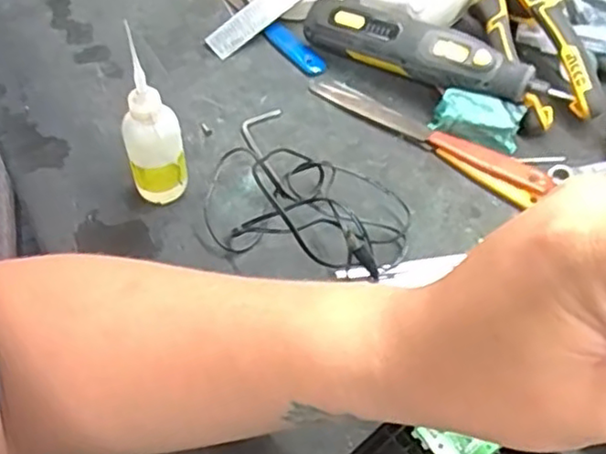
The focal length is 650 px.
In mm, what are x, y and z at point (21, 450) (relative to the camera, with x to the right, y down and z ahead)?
(-156, 124, 342)

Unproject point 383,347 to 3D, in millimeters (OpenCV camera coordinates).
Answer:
(29, 45, 246)

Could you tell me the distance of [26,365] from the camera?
0.306 metres

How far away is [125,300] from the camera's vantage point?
0.299m

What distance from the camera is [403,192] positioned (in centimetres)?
48.2

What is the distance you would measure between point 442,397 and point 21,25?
49.6 cm

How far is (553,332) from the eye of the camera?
7.86 inches

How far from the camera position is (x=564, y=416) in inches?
8.27

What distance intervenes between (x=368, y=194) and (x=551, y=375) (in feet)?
0.867

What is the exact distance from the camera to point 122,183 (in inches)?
18.21

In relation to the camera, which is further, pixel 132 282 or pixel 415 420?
pixel 132 282

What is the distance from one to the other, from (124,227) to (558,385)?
0.314 meters

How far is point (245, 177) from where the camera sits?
470mm

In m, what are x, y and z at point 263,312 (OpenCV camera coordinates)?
(-0.017, 0.037, 0.276)

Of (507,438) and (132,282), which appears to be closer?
(507,438)

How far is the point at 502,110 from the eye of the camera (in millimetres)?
488

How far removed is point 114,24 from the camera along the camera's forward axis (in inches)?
21.64

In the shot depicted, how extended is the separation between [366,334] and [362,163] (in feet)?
0.814

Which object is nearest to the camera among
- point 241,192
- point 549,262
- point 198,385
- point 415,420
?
point 549,262

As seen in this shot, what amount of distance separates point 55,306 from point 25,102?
260 mm

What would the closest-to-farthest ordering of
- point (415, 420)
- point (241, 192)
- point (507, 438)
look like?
point (507, 438), point (415, 420), point (241, 192)

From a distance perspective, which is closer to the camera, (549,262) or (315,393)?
(549,262)

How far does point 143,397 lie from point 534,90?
34.6 centimetres
